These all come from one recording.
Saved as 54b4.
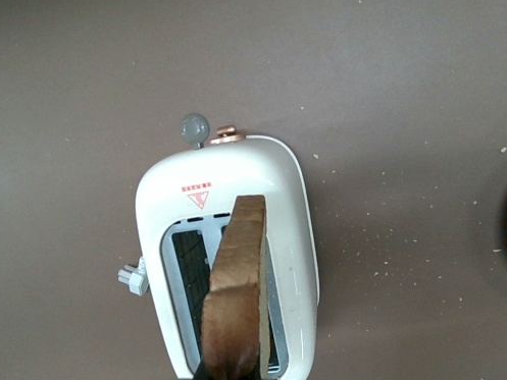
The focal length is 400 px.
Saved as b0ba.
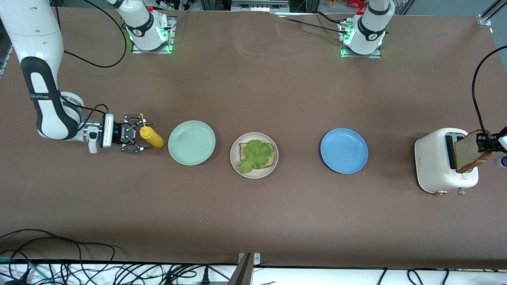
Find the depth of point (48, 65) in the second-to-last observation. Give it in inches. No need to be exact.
19
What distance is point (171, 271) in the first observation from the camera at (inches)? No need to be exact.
13
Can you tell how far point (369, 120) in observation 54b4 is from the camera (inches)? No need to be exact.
17
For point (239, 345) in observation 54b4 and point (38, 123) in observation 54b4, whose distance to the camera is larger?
point (38, 123) in observation 54b4
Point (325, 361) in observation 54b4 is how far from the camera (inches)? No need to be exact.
19
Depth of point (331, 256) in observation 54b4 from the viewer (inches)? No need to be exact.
18
